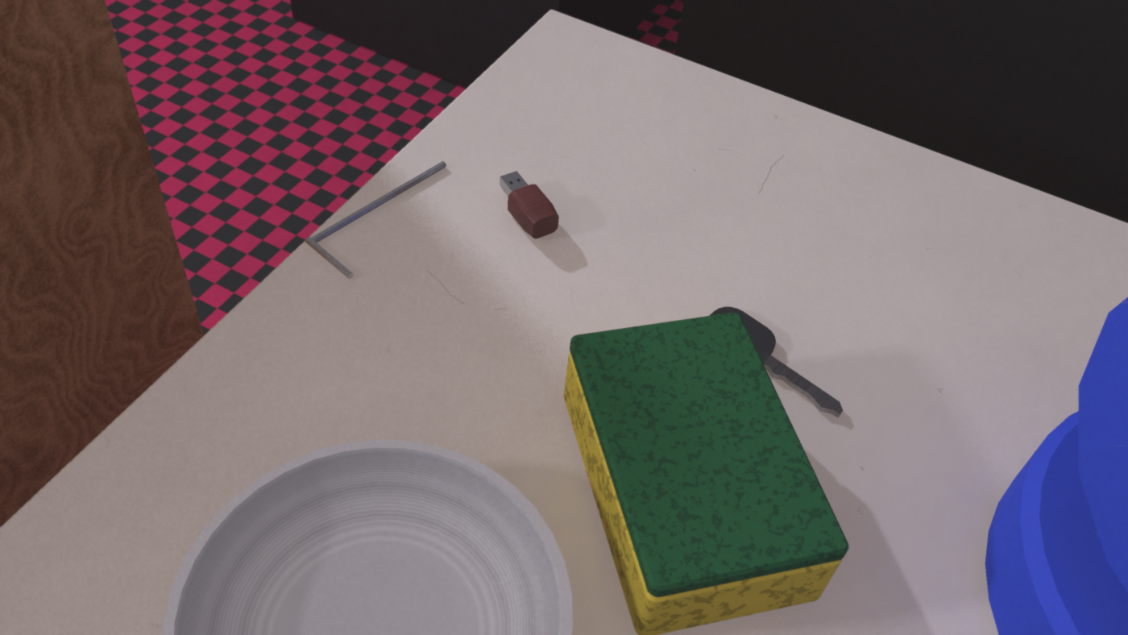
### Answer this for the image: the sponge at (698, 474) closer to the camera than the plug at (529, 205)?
Yep

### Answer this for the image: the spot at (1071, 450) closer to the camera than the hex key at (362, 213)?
Yep

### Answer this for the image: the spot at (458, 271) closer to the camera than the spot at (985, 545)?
Nope

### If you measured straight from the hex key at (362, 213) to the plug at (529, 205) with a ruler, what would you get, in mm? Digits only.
68

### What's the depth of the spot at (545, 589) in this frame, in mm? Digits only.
293

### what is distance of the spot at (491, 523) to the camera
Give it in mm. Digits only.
310

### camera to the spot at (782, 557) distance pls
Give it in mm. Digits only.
286

